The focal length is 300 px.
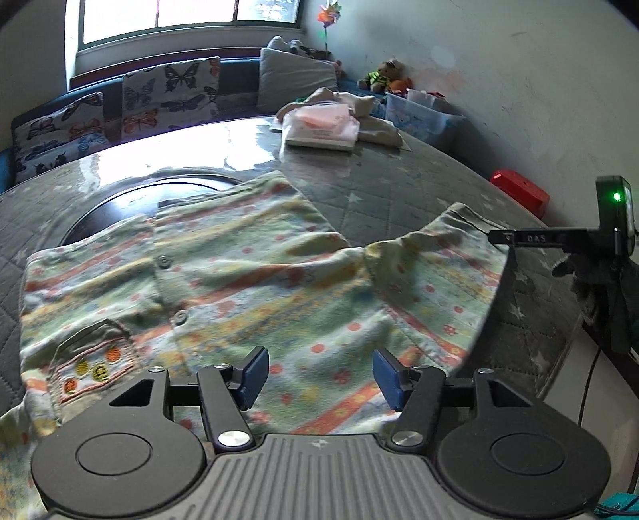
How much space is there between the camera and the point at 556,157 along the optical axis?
1101 millimetres

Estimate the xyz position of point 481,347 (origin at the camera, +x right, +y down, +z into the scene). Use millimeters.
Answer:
(142, 58, 232)

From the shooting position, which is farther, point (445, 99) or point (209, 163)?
point (445, 99)

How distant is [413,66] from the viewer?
1.570m

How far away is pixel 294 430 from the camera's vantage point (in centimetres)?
15.7

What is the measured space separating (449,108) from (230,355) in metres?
1.874

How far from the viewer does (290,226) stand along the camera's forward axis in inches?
12.07

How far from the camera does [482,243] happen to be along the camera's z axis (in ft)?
1.124

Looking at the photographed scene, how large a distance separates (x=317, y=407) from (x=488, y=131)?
5.985 feet

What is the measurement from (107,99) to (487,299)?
1995mm

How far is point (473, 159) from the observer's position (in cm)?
154.0

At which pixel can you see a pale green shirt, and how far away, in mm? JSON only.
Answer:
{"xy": [248, 288], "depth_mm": 236}

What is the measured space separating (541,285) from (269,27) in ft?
9.887

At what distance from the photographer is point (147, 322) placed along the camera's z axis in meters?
0.202

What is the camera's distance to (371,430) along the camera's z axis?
6.50 inches

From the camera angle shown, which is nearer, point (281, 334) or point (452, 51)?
point (281, 334)

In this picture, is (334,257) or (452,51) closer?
(334,257)

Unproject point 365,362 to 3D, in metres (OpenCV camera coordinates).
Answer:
(0.031, 0.057, 0.201)
